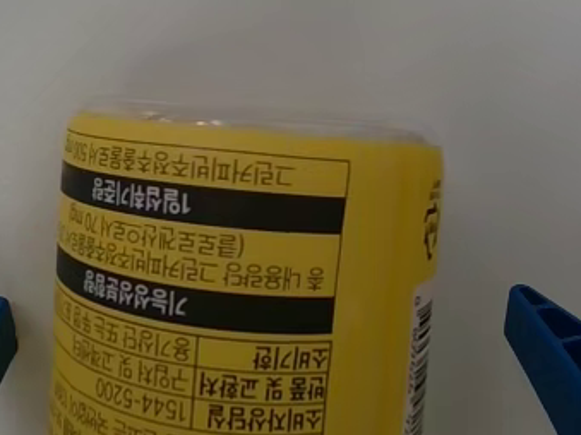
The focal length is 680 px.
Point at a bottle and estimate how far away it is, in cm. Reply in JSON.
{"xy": [239, 391], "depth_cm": 8.7}
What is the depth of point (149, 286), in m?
0.09
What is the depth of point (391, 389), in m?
0.09
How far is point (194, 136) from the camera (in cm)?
8.7
